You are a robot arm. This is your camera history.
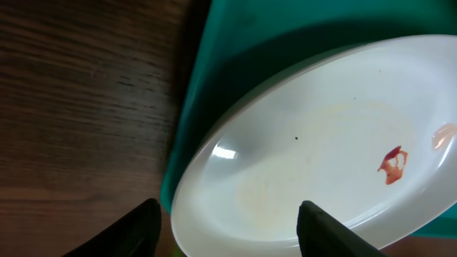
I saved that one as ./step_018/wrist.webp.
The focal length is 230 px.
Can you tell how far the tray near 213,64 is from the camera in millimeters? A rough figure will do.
Maybe 97 millimeters.
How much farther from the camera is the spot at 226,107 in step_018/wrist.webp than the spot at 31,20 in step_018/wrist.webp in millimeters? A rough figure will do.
The spot at 226,107 in step_018/wrist.webp sits 32 millimeters further back.
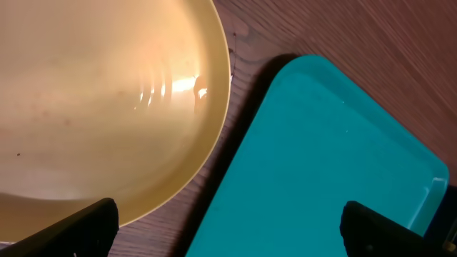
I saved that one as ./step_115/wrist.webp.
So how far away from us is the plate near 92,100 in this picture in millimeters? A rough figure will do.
149 millimeters.
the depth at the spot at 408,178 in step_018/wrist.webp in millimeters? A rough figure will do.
That's 159 millimeters.
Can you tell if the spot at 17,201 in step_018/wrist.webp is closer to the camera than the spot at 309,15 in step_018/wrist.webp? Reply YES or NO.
NO
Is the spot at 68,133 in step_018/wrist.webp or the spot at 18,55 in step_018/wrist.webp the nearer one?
The spot at 18,55 in step_018/wrist.webp is nearer.
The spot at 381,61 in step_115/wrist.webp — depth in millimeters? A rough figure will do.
Estimated at 274 millimeters.
